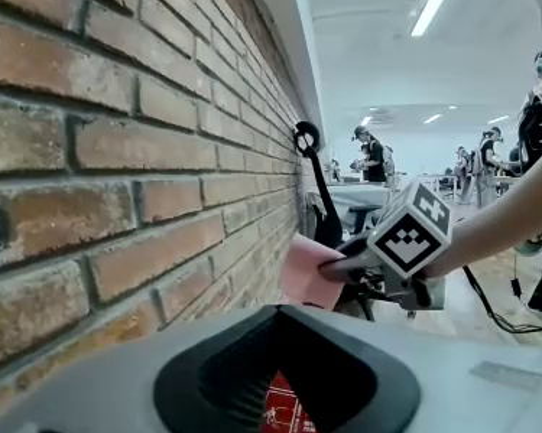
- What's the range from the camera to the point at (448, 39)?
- 2.278 m
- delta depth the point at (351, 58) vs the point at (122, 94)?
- 2.817 m
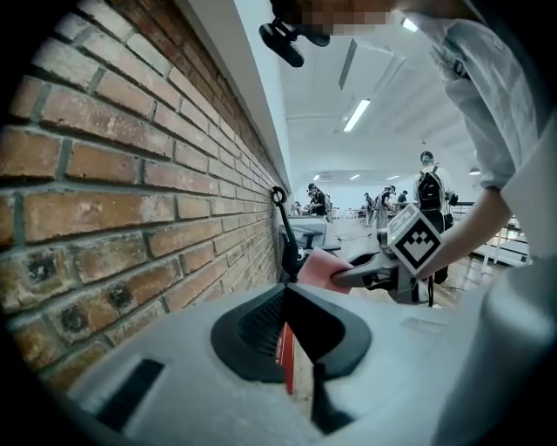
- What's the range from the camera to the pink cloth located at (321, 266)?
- 0.239 m
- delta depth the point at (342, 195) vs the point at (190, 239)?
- 4.769 m
